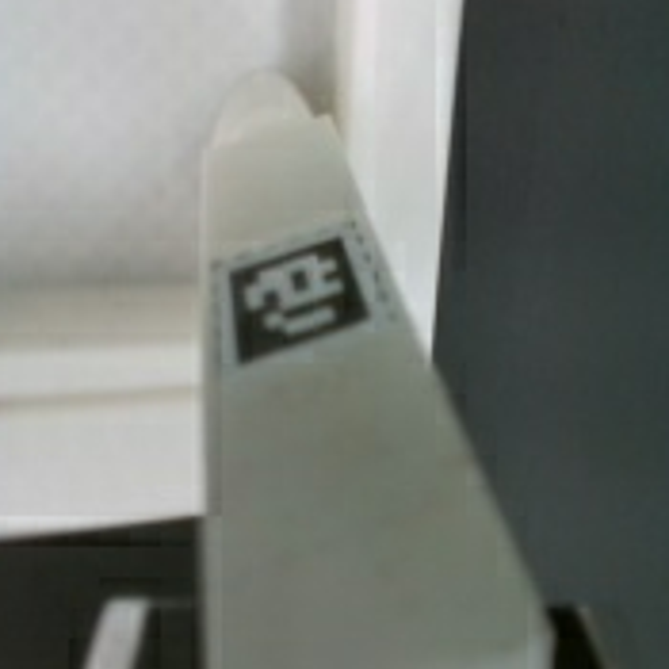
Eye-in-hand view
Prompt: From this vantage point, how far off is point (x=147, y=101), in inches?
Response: 6.6 in.

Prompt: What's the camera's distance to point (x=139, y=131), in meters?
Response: 0.168 m.

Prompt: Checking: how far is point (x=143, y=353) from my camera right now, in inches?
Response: 6.3 in.

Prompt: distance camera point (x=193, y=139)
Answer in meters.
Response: 0.171 m.

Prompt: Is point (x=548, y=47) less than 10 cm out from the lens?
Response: No.

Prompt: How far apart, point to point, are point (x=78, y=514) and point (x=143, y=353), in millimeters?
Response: 31 mm.

